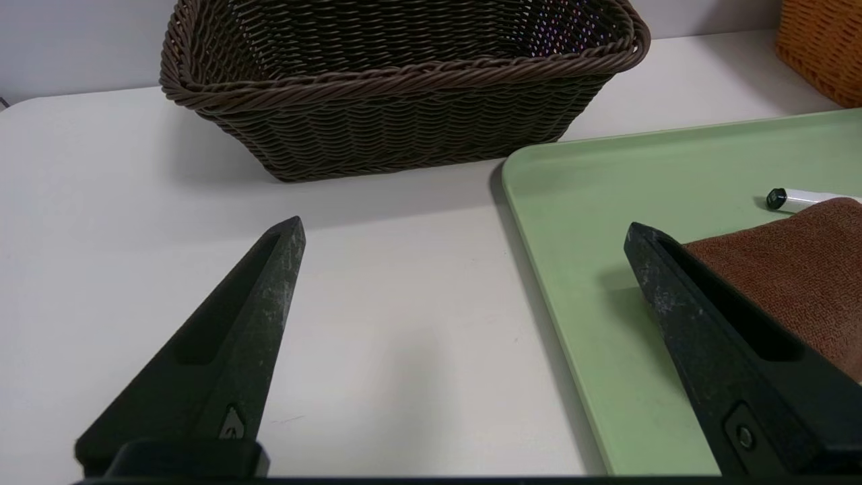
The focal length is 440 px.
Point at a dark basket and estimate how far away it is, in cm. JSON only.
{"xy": [357, 86], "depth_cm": 23.7}
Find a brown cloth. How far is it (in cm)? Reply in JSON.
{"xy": [788, 260], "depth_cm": 20.8}
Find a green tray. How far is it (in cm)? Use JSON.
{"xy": [683, 180], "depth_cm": 32.5}
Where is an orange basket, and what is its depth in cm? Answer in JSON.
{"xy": [818, 46], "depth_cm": 38.7}
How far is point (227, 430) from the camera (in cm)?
7.1
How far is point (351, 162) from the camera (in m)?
0.321
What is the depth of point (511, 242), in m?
0.297
